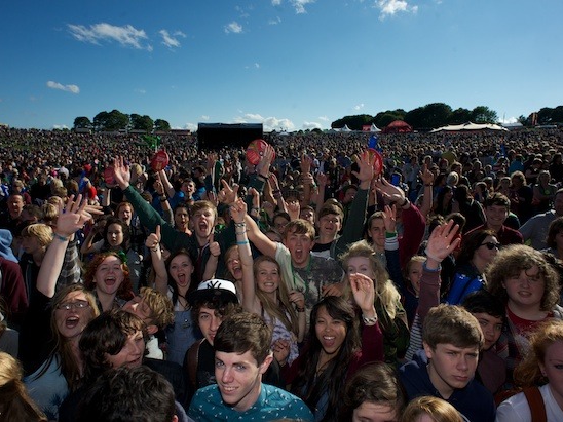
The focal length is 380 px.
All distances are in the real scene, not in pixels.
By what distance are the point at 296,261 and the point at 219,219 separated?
224 centimetres

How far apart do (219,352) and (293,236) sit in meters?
1.80

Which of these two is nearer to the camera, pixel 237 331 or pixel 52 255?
pixel 237 331

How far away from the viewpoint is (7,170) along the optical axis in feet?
48.6

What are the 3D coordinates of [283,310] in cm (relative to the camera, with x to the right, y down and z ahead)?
(1, 84, 321)

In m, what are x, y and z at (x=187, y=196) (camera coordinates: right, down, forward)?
(-1.95, -0.30, 7.89)

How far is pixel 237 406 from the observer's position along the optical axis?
2.06m

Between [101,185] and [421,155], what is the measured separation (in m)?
12.7

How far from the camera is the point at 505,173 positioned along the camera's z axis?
1091 centimetres

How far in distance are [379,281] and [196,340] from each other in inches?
62.4

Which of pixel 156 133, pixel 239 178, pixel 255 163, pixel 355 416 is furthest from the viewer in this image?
pixel 156 133

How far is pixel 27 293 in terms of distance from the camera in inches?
146

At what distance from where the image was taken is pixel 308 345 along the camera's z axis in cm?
262

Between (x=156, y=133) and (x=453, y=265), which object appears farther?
(x=156, y=133)

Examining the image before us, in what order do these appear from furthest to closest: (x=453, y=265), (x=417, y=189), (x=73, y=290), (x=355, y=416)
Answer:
(x=417, y=189) > (x=453, y=265) > (x=73, y=290) > (x=355, y=416)

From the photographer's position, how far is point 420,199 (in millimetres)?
7383

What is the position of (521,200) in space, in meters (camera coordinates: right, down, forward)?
(4.57, -0.20, 7.25)

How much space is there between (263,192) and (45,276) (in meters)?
4.89

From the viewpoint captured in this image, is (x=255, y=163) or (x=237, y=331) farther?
(x=255, y=163)

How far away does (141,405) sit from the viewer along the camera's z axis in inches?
58.2

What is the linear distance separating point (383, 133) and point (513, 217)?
50.5 metres

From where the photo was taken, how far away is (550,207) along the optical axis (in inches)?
286

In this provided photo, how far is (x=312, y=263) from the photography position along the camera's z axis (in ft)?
12.6
